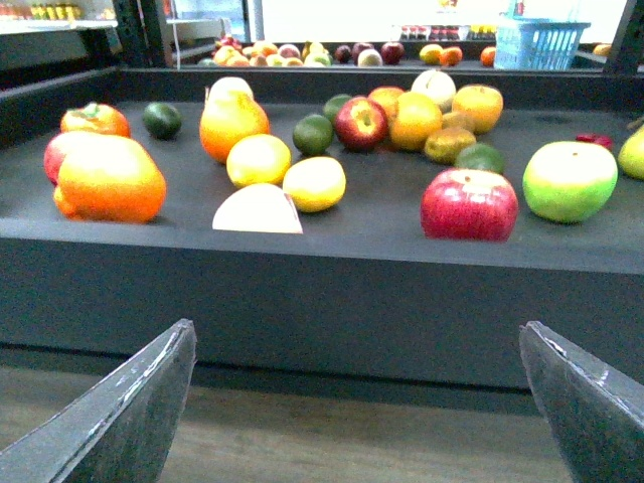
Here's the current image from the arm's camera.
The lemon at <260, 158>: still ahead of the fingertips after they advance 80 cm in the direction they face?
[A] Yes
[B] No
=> [B] No
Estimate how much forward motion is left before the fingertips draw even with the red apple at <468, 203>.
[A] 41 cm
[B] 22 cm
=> [B] 22 cm
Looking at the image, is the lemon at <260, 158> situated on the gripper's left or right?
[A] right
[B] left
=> [B] left
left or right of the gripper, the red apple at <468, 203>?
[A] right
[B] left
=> [A] right
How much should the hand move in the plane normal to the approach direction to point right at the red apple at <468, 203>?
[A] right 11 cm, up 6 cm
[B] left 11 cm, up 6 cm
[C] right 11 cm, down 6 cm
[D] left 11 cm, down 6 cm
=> [C] right 11 cm, down 6 cm
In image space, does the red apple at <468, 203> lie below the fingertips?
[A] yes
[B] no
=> [B] no
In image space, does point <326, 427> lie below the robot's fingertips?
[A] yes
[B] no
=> [A] yes
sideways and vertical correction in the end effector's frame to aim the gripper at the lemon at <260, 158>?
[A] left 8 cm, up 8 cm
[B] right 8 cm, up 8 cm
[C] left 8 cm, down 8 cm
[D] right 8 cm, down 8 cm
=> [C] left 8 cm, down 8 cm
